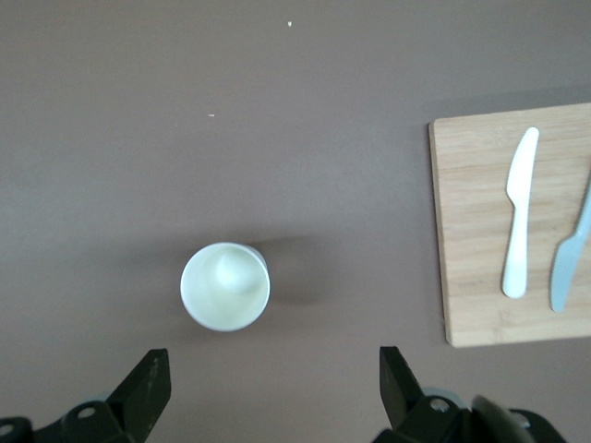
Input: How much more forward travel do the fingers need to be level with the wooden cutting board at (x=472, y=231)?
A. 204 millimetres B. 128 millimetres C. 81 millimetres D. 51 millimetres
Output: A
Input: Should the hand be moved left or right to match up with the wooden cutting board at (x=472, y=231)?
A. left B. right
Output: B
